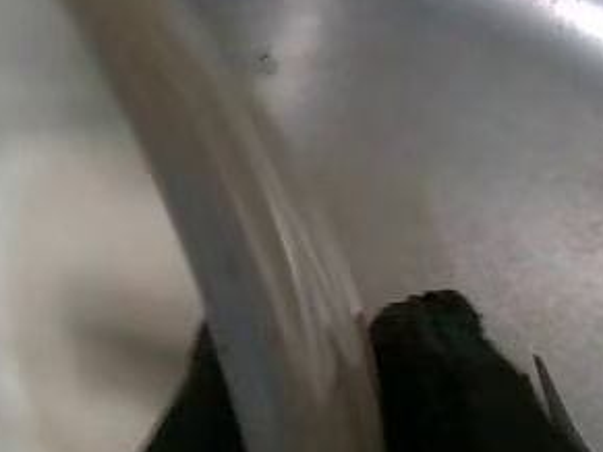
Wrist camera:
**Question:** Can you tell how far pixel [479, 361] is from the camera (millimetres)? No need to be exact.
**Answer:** 76 millimetres.

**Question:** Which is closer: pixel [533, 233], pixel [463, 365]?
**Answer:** Pixel [463, 365].

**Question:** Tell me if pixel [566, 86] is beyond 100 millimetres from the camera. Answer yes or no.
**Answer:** Yes.

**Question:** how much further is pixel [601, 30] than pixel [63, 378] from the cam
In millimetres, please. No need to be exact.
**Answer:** 118 millimetres.

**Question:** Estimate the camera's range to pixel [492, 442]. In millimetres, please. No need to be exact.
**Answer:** 66 millimetres.

